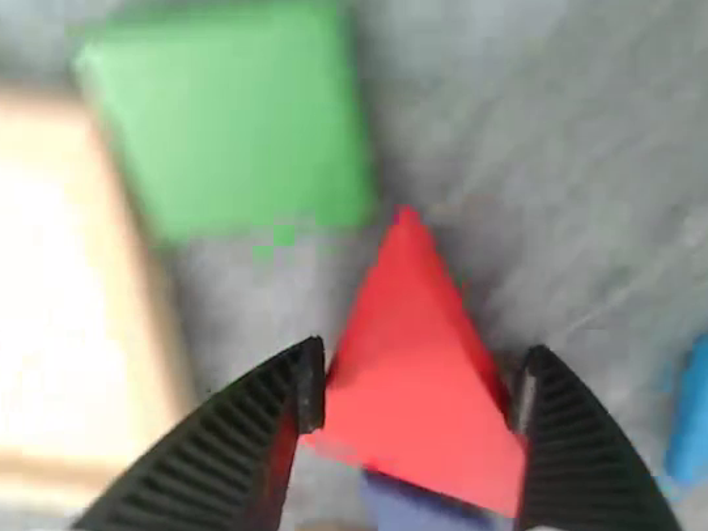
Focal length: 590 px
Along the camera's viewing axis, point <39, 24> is 9.2 cm out.
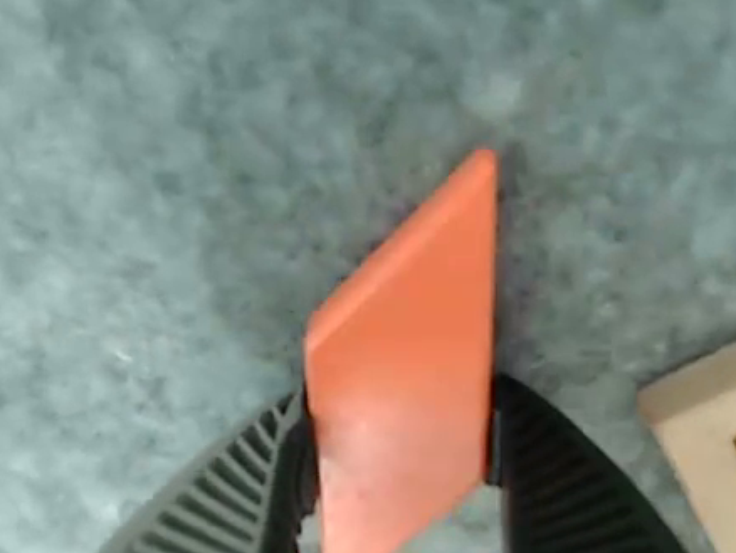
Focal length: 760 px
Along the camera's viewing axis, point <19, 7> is 8.4 cm out.
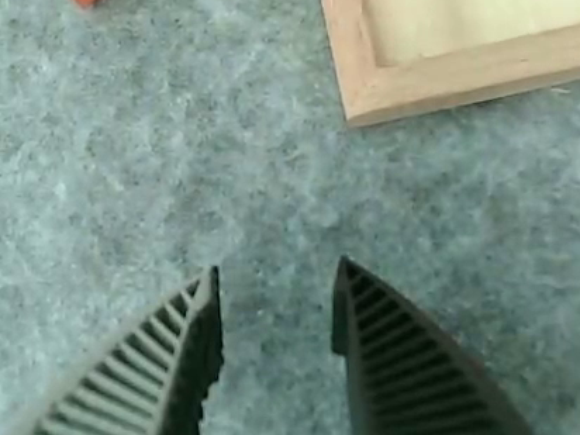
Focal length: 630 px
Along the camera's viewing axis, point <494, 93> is 14.8 cm out.
